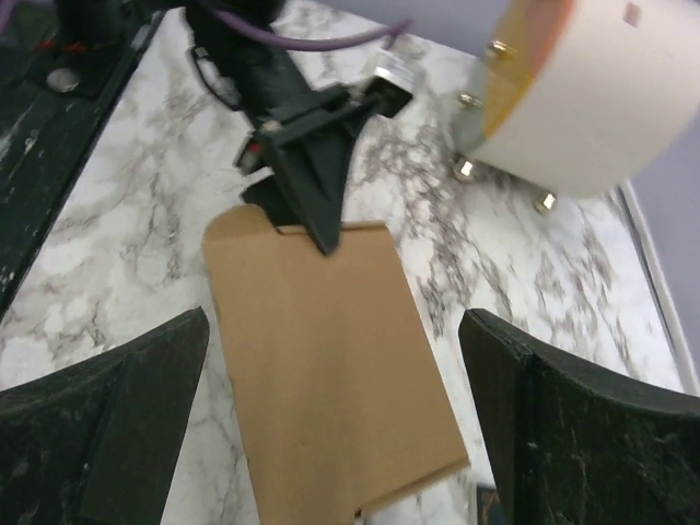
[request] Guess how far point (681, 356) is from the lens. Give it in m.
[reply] Point (681, 356) sits about 0.538 meters away.
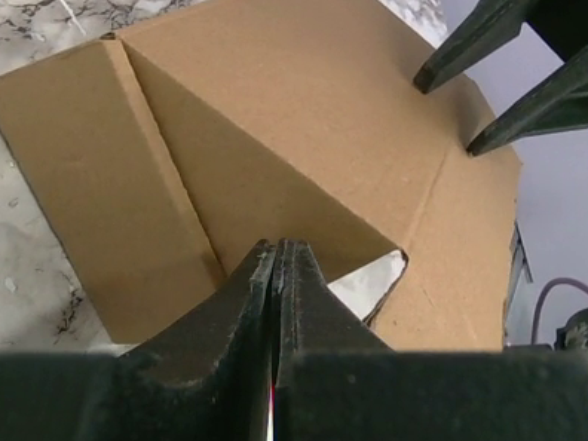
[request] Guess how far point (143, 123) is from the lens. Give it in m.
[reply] Point (143, 123) sits about 0.147 meters away.
